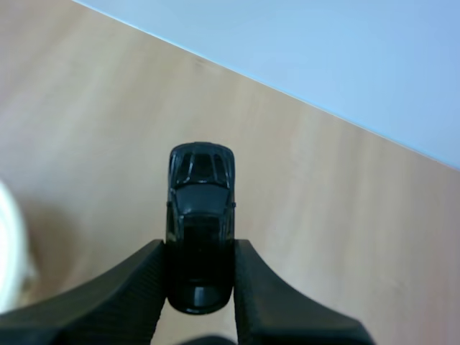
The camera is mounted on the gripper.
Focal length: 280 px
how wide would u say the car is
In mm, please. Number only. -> 26
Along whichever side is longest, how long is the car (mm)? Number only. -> 66
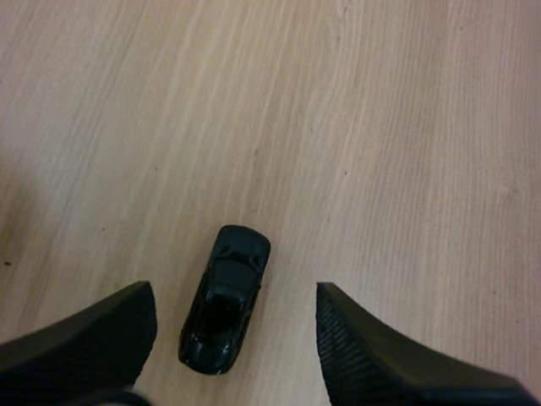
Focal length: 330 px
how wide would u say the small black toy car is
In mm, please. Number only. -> 27
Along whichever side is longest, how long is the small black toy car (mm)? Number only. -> 68
